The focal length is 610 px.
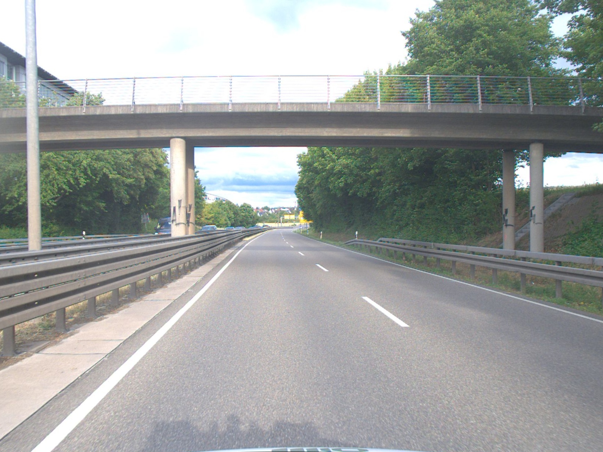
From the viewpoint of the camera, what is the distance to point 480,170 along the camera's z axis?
1283 inches

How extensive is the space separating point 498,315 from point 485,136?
1386 centimetres

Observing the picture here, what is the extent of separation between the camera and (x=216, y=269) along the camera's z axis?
2090 cm

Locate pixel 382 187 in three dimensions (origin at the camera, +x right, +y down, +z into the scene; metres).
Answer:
(6.67, -3.01, 50.23)

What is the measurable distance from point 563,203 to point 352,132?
1160 centimetres

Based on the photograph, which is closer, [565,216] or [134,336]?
[134,336]

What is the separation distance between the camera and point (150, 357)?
702cm

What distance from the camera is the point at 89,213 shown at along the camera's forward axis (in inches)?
2129

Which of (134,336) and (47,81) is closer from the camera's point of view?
(134,336)

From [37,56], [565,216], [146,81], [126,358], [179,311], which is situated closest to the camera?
[126,358]

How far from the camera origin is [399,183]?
1919 inches

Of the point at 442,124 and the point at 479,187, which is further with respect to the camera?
the point at 479,187

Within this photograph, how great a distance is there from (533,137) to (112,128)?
16.1 meters

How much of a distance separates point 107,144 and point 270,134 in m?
7.86

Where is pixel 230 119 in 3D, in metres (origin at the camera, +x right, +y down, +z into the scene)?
(-2.66, -3.80, 22.78)

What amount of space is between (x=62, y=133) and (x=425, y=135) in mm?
14071

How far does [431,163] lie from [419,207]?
4.18 metres

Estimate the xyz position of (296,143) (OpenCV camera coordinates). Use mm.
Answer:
(-233, -3385, 26277)

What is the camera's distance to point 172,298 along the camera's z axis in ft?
41.9

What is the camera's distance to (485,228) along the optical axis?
106 ft

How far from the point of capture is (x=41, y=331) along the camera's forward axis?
28.0 ft

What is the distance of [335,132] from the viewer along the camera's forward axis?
922 inches

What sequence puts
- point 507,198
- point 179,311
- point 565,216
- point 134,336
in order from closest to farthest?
point 134,336, point 179,311, point 565,216, point 507,198
